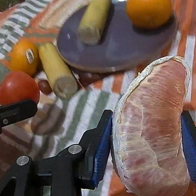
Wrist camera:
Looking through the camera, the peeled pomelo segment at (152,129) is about 9.8cm away.
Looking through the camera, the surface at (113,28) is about 27.9cm away.
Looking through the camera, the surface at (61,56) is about 25.4cm away.
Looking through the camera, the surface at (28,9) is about 41.9cm away.
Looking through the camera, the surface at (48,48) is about 26.6cm away.
